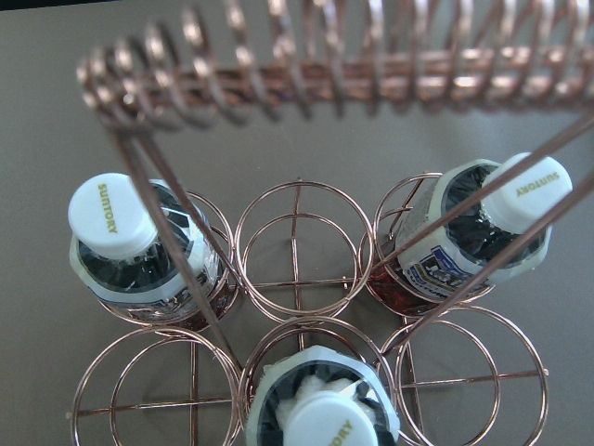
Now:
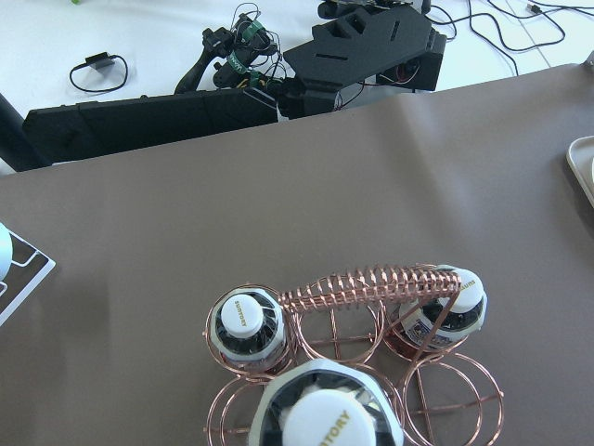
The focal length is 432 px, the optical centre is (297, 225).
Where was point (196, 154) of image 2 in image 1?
[117, 23]
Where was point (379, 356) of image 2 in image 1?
[356, 307]
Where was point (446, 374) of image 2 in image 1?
[449, 336]
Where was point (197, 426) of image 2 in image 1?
[88, 397]
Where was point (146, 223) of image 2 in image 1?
[36, 110]
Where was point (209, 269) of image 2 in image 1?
hidden
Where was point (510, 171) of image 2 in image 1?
hidden
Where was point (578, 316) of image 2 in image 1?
out of view
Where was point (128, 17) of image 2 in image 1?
out of view
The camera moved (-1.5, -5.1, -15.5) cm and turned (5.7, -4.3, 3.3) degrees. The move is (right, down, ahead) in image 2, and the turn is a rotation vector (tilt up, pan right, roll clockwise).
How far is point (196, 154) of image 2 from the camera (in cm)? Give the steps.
In image 1: (117, 23)
Lens distortion: small
Corrected for the turn = (117, 23) rotated by (-5.7, 4.3, -3.3) degrees = (151, 87)
Disparity in y = 87 - 154 = -67 px
Pixels from centre = 87 - 225 = -138 px
Depth = (focal length · move down - pixels from centre · move ahead) / disparity = (432 · (-5.1) - (-138) · (-15.5)) / (-67) = (-2203.2 - 2139) / (-67) = -4342.2 / (-67) = 64.8 cm
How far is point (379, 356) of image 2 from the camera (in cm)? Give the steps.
In image 1: (356, 307)
Lens distortion: small
Corrected for the turn = (356, 307) rotated by (-5.7, 4.3, -3.3) degrees = (397, 349)
Disparity in x = 397 - 379 = 18 px
Pixels from centre = 397 - 297 = 100 px
Depth = (focal length · move right - pixels from centre · move ahead) / disparity = (432 · (-1.5) - 100 · (-15.5)) / 18 = (-648 - (-1550)) / 18 = 902 / 18 = 50.1 cm
